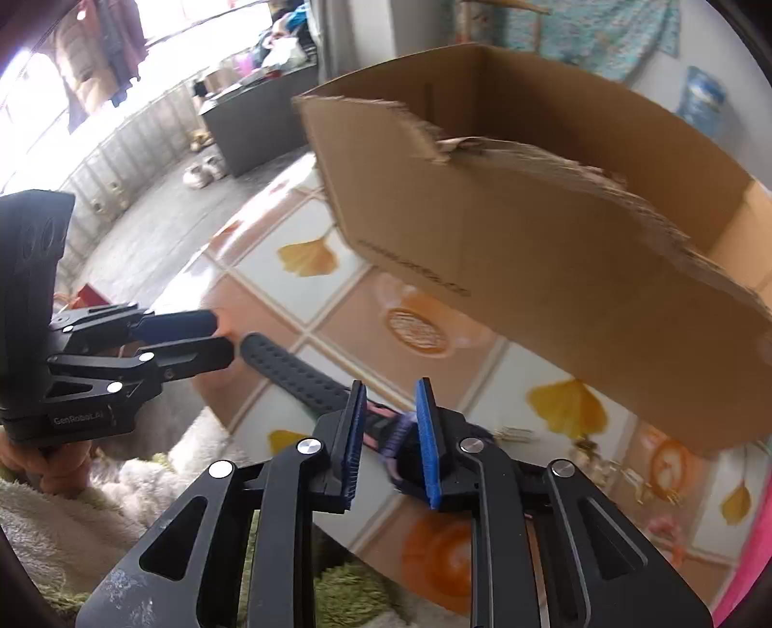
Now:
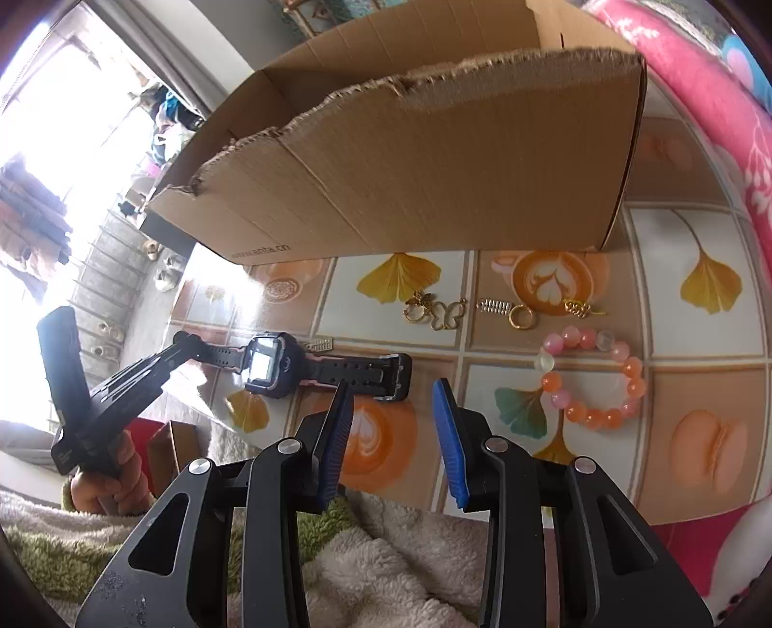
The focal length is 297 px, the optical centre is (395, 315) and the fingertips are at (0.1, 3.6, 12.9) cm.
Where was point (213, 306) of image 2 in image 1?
[285, 278]
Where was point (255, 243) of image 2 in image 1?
[423, 259]
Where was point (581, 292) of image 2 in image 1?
[679, 485]
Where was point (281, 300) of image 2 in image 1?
[415, 347]
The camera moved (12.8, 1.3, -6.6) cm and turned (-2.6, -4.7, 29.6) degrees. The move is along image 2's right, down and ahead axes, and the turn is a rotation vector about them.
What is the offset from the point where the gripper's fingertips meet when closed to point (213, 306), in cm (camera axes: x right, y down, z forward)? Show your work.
Match in image 1: (285, 278)
Lens distortion: too large to triangulate
Estimated depth ≈ 27.5 cm
Right of the camera ≈ -19.6 cm
Down from the camera ≈ -1.0 cm
Offset = (right, down, depth) - fingertips = (-19.6, -1.0, 27.5) - (0.1, 3.6, 12.9) = (-19.7, -4.6, 14.6) cm
Between the fingers? no
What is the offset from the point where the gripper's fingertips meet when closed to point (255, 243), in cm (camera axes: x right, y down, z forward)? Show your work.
Match in image 1: (423, 259)
Lens distortion: too large to triangulate
Estimated depth ≈ 22.2 cm
Right of the camera ≈ -11.7 cm
Down from the camera ≈ -6.0 cm
Offset = (right, down, depth) - fingertips = (-11.7, -6.0, 22.2) - (0.1, 3.6, 12.9) = (-11.8, -9.6, 9.3) cm
Between the fingers? no
